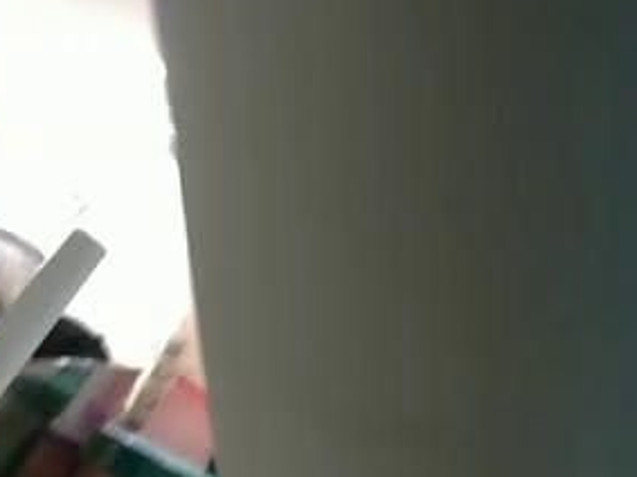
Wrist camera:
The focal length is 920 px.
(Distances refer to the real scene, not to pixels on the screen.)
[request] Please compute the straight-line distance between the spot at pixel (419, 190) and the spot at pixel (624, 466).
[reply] 17 mm.
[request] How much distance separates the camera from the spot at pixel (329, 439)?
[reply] 51 mm.
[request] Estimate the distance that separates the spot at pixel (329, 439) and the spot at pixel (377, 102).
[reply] 19 mm.
